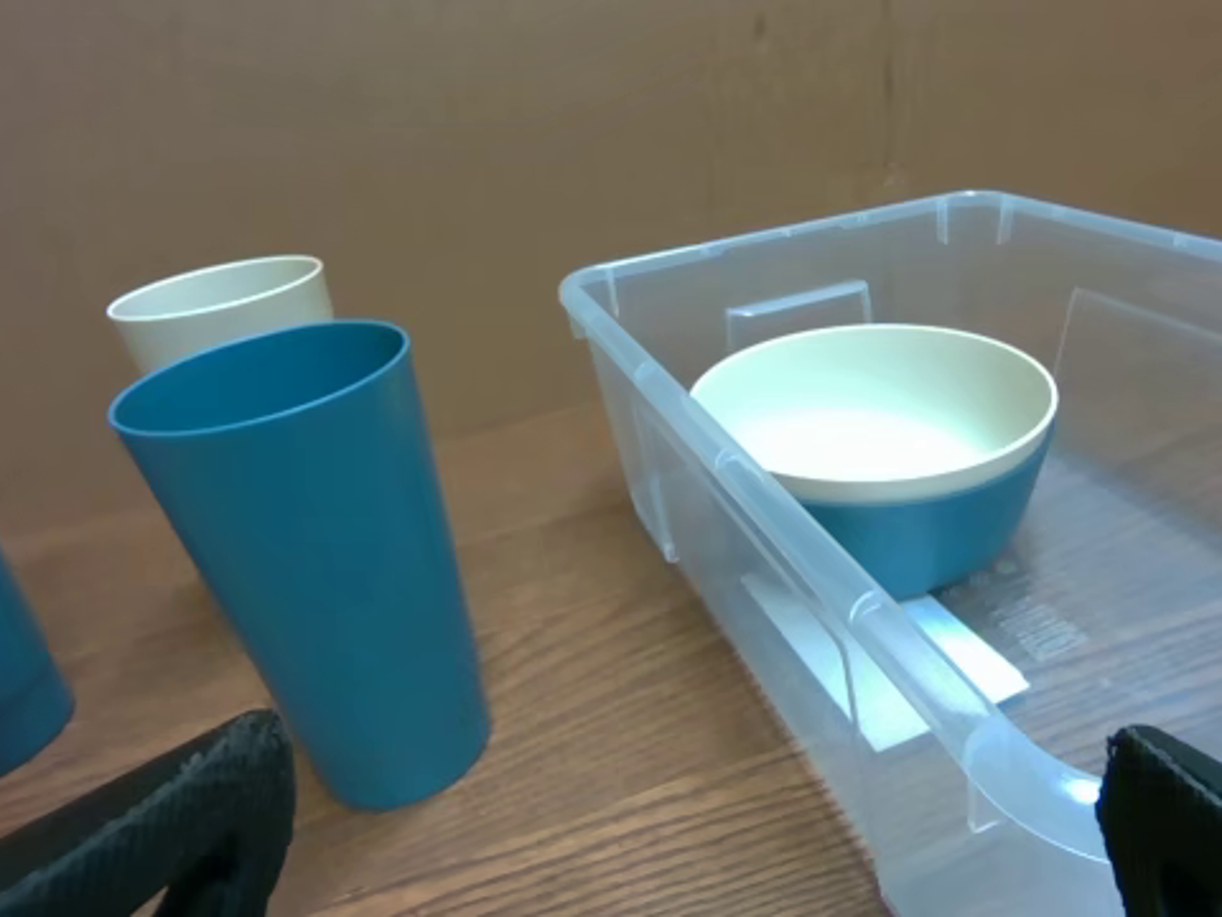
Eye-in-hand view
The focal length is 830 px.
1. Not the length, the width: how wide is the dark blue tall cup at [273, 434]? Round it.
0.08 meters
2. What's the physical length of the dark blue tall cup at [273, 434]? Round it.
0.18 meters
